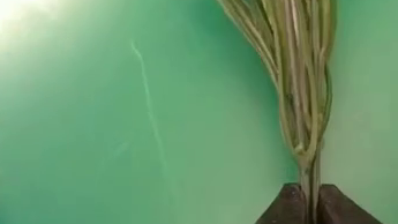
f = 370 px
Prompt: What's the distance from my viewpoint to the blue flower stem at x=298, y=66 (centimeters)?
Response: Approximately 13.1 centimeters.

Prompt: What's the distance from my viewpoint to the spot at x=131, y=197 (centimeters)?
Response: Approximately 13.2 centimeters.

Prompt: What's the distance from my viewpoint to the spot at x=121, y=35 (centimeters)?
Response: Approximately 17.4 centimeters.

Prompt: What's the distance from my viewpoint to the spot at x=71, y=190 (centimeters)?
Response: Approximately 13.7 centimeters.

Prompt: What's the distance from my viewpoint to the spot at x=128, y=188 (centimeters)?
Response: Approximately 13.4 centimeters.

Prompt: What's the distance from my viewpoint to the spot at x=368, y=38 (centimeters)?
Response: Approximately 15.4 centimeters.

